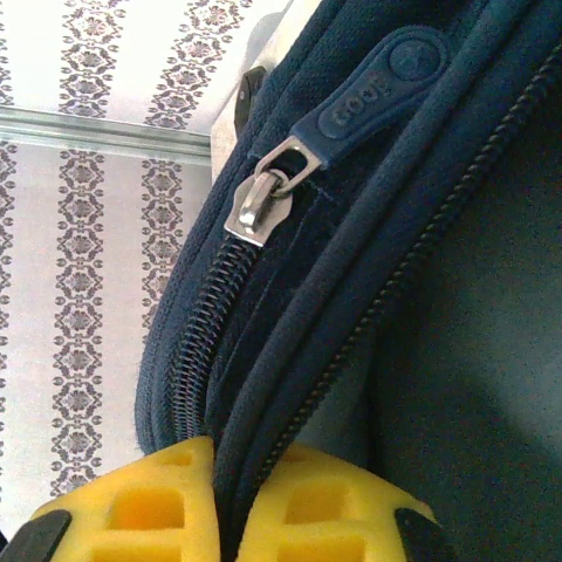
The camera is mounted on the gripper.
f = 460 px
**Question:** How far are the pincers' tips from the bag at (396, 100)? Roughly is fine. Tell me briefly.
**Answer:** Around 72 mm to the bag.

